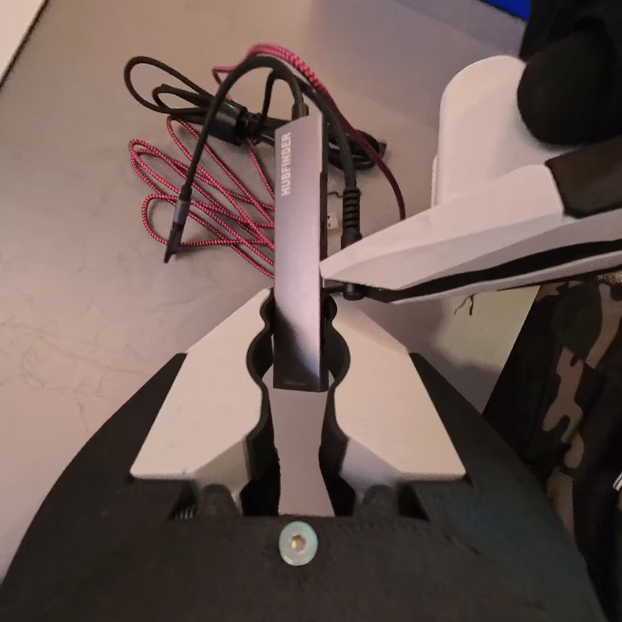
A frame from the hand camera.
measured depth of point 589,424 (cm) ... 31.0
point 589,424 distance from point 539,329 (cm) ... 9.9
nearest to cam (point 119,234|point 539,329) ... point 119,234
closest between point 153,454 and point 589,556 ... point 153,454
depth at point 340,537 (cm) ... 4.8
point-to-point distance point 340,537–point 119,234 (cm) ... 27.9
